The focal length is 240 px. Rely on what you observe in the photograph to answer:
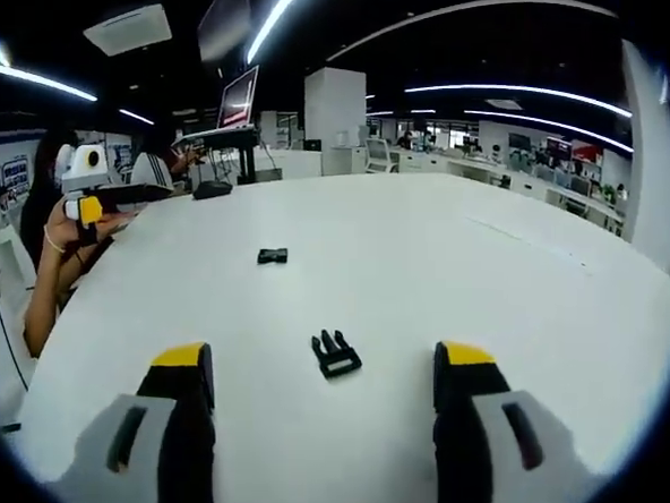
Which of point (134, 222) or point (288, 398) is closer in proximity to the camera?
point (288, 398)

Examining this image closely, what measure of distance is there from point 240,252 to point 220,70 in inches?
55.64

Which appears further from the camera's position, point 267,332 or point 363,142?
point 363,142

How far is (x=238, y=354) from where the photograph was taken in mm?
126

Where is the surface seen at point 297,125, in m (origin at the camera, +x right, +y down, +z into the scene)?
(-0.876, -2.997, 5.045)

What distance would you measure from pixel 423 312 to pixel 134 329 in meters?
0.221

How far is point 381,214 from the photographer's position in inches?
14.44

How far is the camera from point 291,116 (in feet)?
16.284

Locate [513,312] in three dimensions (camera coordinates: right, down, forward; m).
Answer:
(0.148, 0.051, 0.152)

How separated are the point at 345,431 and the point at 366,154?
4009mm

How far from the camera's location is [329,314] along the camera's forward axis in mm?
162

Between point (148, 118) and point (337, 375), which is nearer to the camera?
point (337, 375)

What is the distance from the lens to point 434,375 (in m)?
0.109

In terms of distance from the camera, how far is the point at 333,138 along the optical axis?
4.545 meters

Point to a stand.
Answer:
(246, 163)

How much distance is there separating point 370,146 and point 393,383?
3.773m

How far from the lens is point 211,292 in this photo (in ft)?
0.586

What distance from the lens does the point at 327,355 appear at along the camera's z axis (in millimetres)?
123
